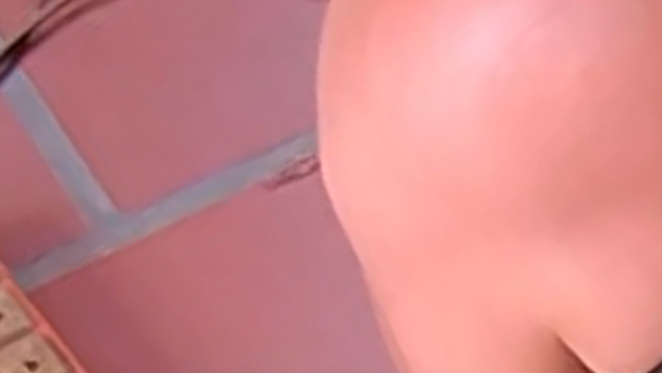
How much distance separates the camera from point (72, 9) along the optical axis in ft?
3.111

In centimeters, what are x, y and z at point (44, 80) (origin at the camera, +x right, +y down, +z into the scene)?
(-17.8, -6.6, 90.8)

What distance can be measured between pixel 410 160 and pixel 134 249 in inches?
21.41

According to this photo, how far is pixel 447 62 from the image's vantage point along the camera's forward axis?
28.3cm

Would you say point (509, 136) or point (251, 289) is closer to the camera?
point (509, 136)

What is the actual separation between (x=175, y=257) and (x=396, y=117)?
21.14 inches

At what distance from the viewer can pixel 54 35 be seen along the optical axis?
3.060ft

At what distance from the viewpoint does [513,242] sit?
29.7 centimetres

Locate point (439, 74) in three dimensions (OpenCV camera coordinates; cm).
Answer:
(2.1, -2.1, 28.4)

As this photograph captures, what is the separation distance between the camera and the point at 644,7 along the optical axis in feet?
0.874

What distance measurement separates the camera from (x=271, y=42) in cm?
91.1

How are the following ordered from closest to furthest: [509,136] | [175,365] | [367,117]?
[509,136], [367,117], [175,365]

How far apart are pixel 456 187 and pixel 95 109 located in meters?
0.623

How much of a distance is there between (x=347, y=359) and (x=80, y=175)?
0.662ft

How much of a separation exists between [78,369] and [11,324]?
0.047 meters

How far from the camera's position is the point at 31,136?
0.877m

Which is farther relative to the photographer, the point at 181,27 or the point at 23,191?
the point at 181,27

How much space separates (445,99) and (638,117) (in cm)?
3.6

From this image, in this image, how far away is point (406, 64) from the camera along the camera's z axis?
0.291 metres

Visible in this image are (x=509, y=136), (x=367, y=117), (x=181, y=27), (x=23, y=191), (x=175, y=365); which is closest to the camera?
(x=509, y=136)

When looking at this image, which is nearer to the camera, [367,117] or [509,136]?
[509,136]

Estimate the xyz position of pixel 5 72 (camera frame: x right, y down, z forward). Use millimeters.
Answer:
(-203, -71, 910)

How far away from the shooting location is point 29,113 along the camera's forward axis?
2.920 ft
